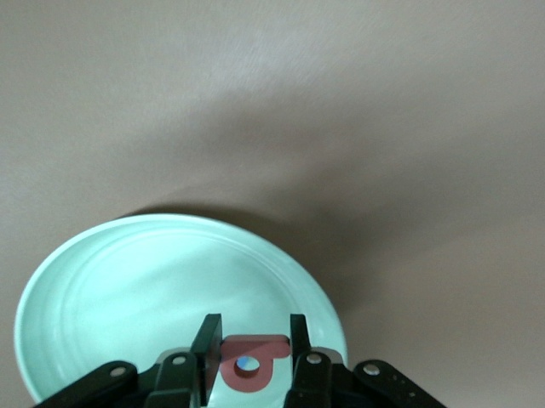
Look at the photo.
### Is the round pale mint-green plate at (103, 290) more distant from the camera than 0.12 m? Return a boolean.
True

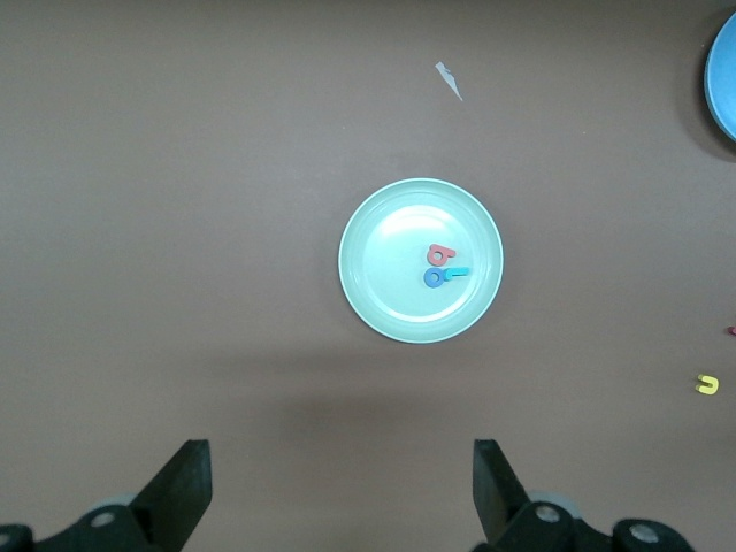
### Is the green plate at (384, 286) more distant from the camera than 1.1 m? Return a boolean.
False

